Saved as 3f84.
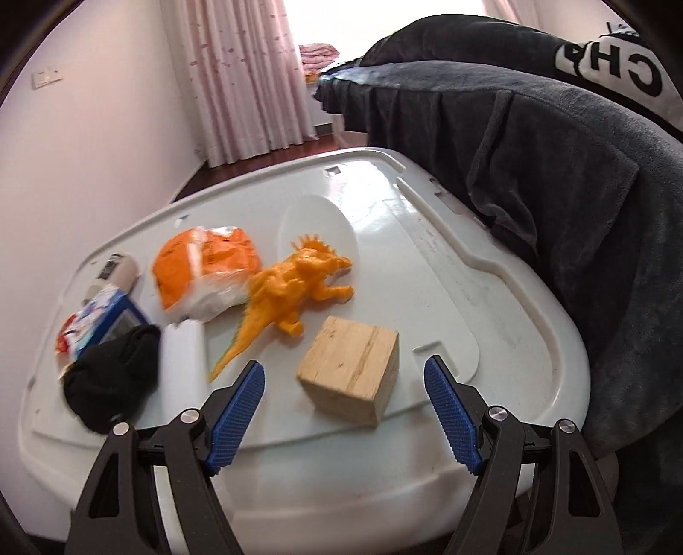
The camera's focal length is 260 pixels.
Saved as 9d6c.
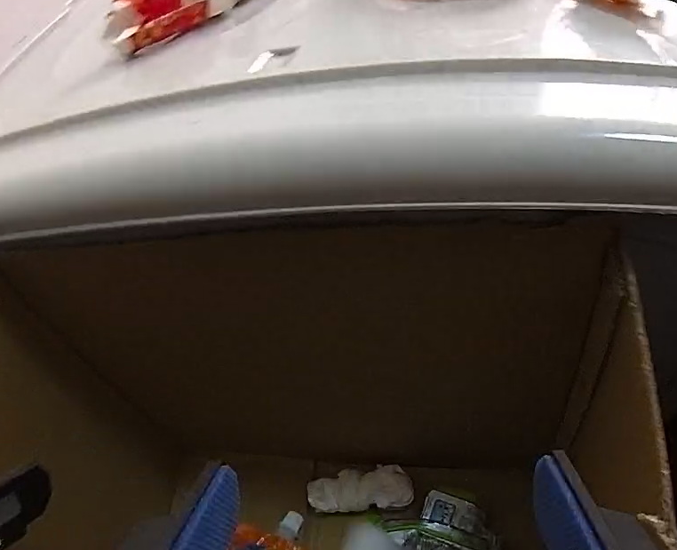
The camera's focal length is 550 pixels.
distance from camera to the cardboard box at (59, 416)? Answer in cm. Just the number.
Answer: 35.4
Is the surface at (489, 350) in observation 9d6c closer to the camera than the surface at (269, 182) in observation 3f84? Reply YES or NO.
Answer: YES
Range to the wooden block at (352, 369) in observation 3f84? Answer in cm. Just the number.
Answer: 10.2
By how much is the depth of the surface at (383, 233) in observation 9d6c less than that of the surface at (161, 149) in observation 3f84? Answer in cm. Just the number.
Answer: 79.6
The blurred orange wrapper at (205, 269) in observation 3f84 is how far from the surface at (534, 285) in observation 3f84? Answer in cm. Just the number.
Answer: 23.4
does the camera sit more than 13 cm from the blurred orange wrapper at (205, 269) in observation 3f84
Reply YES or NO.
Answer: YES
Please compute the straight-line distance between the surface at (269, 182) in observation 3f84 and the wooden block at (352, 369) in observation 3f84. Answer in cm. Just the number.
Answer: 32.4
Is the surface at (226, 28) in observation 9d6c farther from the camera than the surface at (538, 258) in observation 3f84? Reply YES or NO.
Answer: YES
